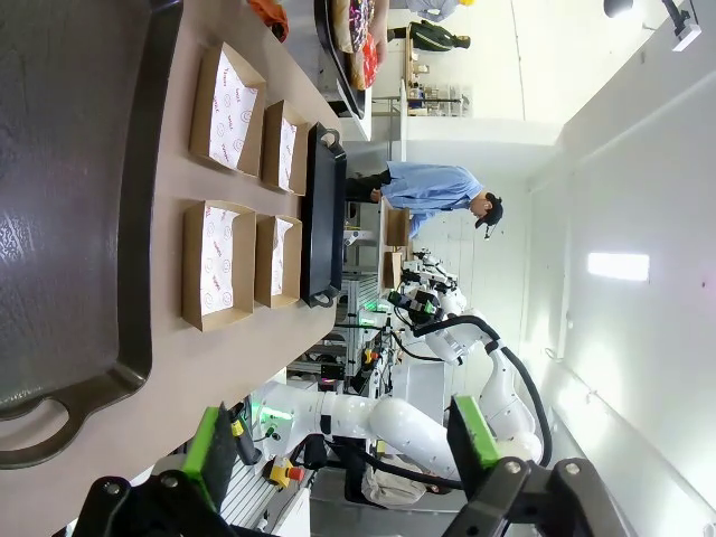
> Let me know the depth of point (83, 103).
253 millimetres.
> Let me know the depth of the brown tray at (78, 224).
267 millimetres.
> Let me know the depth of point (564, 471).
79 millimetres.
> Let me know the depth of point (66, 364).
257 millimetres.
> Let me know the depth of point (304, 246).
820 millimetres.
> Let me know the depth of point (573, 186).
3768 millimetres.
